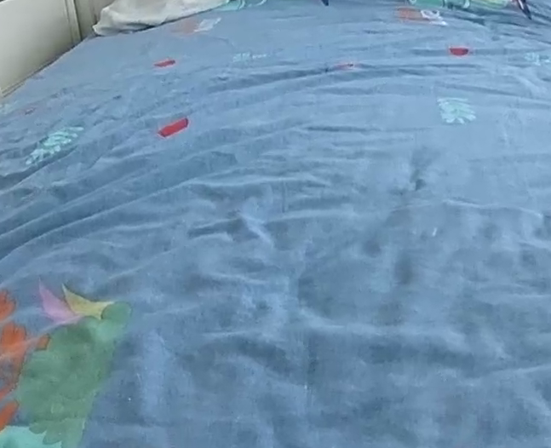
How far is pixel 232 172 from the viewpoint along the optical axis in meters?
0.52

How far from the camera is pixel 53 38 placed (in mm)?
1828

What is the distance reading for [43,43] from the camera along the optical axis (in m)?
1.76

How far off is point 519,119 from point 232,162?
363 mm

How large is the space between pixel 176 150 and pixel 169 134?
57mm

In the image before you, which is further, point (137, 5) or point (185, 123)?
point (137, 5)

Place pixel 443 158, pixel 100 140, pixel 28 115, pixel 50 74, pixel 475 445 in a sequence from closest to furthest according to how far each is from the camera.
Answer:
pixel 475 445 → pixel 443 158 → pixel 100 140 → pixel 28 115 → pixel 50 74

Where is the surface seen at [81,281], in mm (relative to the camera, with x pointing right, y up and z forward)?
(-158, -41, 402)

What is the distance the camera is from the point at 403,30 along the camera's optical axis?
3.412 ft

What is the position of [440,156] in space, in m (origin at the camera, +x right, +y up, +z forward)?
(0.165, 0.073, 0.513)

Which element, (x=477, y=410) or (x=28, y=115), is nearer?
(x=477, y=410)

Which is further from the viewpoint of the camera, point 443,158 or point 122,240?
point 443,158

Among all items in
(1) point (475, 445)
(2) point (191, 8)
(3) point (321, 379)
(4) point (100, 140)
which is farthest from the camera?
(2) point (191, 8)

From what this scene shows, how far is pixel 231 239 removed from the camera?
0.42 metres

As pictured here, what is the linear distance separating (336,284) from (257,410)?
0.383ft

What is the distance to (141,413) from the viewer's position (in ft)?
0.96

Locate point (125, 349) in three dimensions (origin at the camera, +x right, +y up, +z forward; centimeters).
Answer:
(-10.2, -8.1, 33.5)

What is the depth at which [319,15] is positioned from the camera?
3.993 ft

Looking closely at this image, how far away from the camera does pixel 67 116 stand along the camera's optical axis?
77.8 centimetres

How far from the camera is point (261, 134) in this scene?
58.5cm

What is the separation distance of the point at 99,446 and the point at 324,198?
27.8cm

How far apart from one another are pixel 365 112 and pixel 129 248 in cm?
33.9

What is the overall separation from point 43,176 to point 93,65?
0.59 meters
